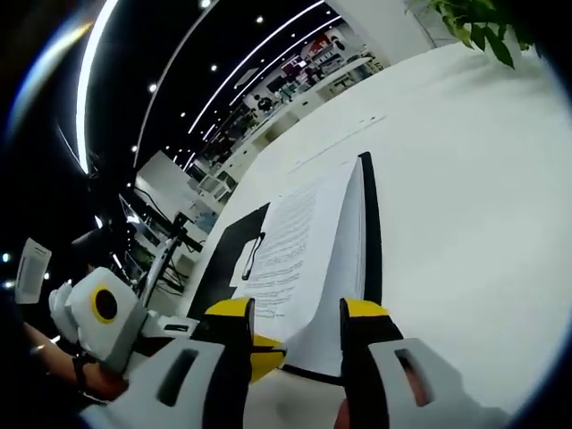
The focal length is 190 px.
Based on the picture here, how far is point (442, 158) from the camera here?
0.17m

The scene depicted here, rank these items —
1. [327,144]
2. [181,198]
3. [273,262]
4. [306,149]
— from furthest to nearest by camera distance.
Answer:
[181,198] > [306,149] > [327,144] > [273,262]

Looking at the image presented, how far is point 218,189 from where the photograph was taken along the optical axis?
3211 millimetres

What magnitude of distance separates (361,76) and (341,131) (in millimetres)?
4781

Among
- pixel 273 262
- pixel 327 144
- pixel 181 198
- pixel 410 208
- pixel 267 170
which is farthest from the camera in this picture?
pixel 181 198

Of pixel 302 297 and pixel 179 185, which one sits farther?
pixel 179 185

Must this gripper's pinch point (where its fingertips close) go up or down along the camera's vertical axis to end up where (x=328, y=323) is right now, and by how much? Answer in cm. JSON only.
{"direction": "down", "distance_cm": 3.1}

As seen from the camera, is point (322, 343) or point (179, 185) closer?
point (322, 343)

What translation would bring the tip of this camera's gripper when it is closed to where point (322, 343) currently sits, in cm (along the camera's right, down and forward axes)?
(2.1, 4.6, 1.1)

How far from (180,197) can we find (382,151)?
4529mm

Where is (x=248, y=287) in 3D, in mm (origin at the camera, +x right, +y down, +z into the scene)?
(-70, 107, 275)

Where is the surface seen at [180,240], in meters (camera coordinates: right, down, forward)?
(-0.455, 0.089, 0.661)

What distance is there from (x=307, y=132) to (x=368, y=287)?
0.64m

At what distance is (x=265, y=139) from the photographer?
2838mm

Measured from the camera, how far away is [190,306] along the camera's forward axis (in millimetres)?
424

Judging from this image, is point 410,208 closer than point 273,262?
Yes

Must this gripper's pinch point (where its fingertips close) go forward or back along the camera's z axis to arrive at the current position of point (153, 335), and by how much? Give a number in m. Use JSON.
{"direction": "back", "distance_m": 0.021}

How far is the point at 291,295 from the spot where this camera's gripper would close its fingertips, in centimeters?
7.9

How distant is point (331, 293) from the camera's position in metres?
0.17

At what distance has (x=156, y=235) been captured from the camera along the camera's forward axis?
0.49 m

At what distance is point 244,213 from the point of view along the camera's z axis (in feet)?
1.81

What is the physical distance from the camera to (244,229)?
0.46 meters

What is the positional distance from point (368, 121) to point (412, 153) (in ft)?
0.66

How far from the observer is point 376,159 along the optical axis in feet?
0.86

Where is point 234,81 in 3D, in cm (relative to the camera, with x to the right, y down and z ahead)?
(-177.2, -415.7, 442.3)

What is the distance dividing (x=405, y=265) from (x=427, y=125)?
0.23 m

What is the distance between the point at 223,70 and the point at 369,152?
5299mm
